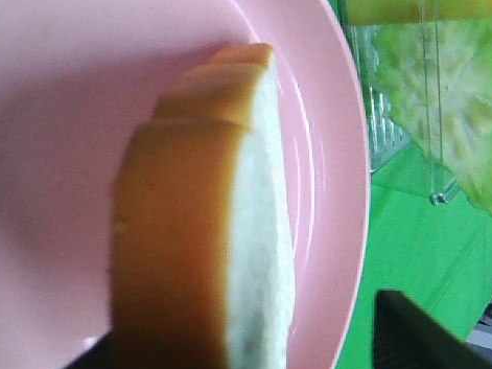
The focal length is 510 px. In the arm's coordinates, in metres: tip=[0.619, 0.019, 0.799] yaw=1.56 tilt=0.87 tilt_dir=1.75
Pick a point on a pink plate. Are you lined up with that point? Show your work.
Pink plate: pixel (57, 54)
Spot straight below the gripper: (113, 264)
Error right in the picture: about -0.014 m
Error up in the picture: about 0.062 m
Picture right, in the arm's axes = (cos(yaw), sin(yaw)) = (cos(1.56), sin(1.56)) = (0.011, 1.000)
Picture up, in the arm's axes = (-sin(yaw), cos(yaw)) = (-1.000, 0.011)
Move = error right * picture right + error up * picture up = -0.014 * (0.011, 1.000) + 0.062 * (-1.000, 0.011) = (-0.062, -0.013) m
Goal = tip + move = (0.619, 0.019) + (-0.062, -0.013) = (0.557, 0.006) m
Length of the move = sqrt((-0.062)^2 + (-0.013)^2) = 0.063 m
Lined up (within 0.02 m)? 0.063 >= 0.02, so no
